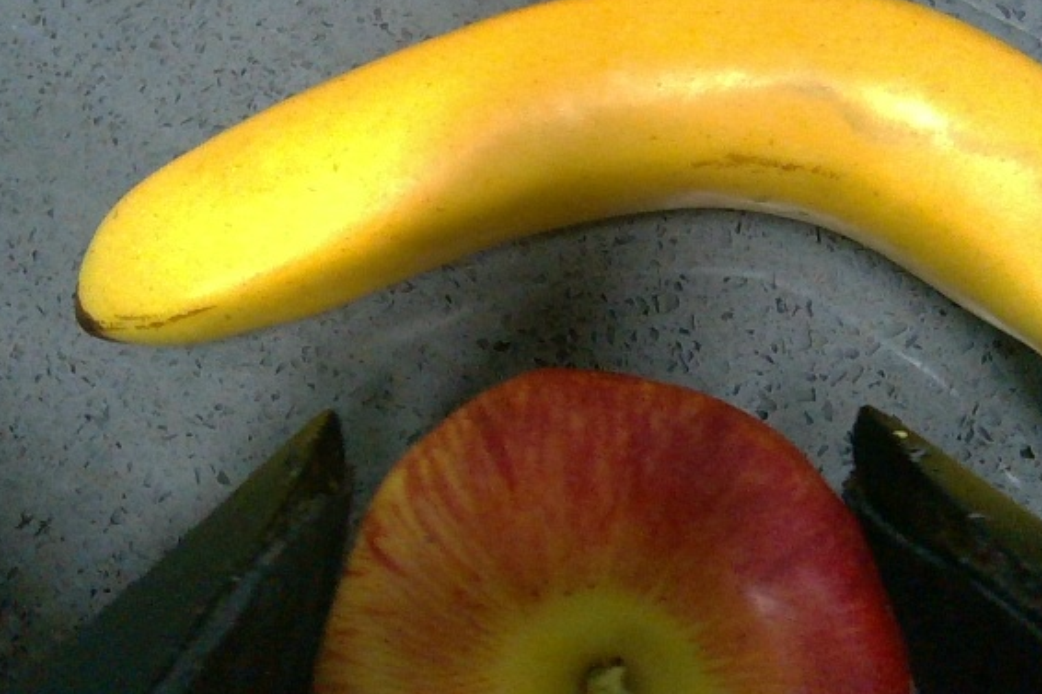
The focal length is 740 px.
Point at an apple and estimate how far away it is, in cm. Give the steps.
Position in the image: (612, 549)
Edge pixels: (359, 532), (860, 532)
Size in pixels = 860 − 359 = 501 px
Physical size ≈ 5.2 cm
Depth = focal length × physical size / size in pixels = 740 × 5.2 / 501 = 7.7 cm
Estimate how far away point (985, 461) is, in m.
0.133
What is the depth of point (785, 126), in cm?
11.4
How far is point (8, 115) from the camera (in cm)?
17.8
